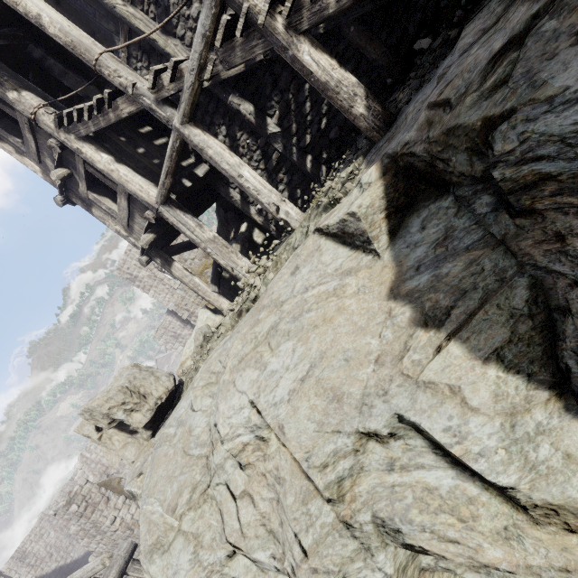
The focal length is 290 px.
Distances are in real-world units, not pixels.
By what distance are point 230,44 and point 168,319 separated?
23.6 metres

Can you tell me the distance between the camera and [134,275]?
72.2 feet

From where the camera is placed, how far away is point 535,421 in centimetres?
201

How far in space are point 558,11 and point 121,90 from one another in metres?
6.79

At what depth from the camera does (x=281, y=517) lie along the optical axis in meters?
3.38

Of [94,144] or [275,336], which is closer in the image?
[275,336]

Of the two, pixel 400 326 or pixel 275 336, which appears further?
pixel 275 336

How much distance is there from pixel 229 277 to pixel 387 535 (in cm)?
842

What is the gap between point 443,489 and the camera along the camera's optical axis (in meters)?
2.29

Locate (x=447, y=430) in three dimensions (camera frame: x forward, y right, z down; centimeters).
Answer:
(218, 119, 106)

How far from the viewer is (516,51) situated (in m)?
2.18

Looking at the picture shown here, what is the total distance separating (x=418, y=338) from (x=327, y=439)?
1.35 metres

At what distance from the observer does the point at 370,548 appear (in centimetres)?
261

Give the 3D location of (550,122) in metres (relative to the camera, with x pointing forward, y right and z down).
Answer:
(1.92, 1.74, -1.11)

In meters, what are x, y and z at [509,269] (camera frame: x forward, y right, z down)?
(2.45, 1.87, -0.16)

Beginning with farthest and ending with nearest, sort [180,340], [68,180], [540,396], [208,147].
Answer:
[180,340]
[68,180]
[208,147]
[540,396]

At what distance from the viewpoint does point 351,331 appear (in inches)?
126

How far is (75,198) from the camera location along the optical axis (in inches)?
334

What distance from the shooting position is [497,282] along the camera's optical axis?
8.04ft

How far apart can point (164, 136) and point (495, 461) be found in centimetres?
986

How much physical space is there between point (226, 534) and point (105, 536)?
16.1m

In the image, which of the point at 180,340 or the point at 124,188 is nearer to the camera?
the point at 124,188

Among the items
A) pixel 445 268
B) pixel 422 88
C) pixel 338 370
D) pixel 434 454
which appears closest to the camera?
pixel 434 454
